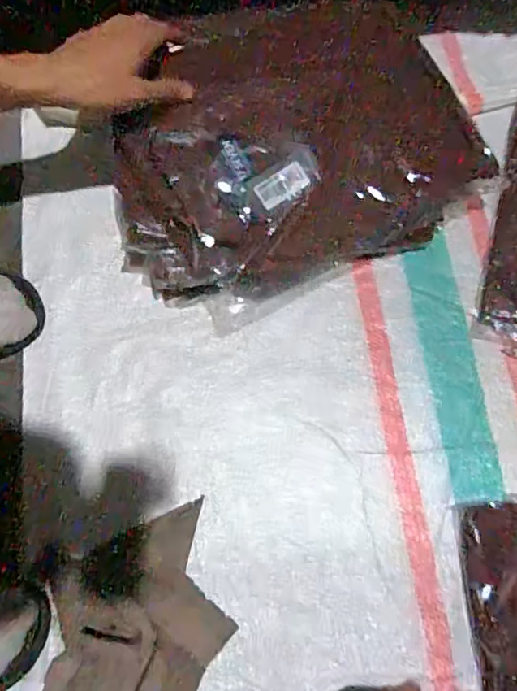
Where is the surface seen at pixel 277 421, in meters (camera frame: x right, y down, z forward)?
(0.017, 0.073, 0.536)

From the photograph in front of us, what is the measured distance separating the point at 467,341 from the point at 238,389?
240 mm

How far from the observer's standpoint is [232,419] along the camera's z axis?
53.6cm

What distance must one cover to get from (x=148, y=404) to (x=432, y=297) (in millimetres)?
312

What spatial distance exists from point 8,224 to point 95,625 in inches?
15.75

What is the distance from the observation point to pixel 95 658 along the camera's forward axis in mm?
461

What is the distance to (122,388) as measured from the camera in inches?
21.23

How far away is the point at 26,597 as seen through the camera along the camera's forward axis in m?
0.47

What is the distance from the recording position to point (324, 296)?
56.8 centimetres

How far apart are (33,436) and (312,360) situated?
28.1 centimetres

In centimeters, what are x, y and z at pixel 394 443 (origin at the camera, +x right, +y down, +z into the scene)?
(12.8, 9.3, 53.7)

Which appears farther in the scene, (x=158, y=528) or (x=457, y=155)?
(x=457, y=155)

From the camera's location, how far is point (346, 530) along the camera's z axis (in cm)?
51.3

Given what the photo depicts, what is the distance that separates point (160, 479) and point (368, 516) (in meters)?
0.20

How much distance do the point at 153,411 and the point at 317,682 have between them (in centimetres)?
27.3

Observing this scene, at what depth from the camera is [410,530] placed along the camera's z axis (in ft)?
1.69

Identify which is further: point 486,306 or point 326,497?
point 486,306

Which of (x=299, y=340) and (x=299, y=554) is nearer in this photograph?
(x=299, y=554)

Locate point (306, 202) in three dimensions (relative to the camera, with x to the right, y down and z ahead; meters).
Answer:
(0.043, -0.136, 0.511)

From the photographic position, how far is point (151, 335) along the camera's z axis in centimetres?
55.3

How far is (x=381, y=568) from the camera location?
1.662 ft
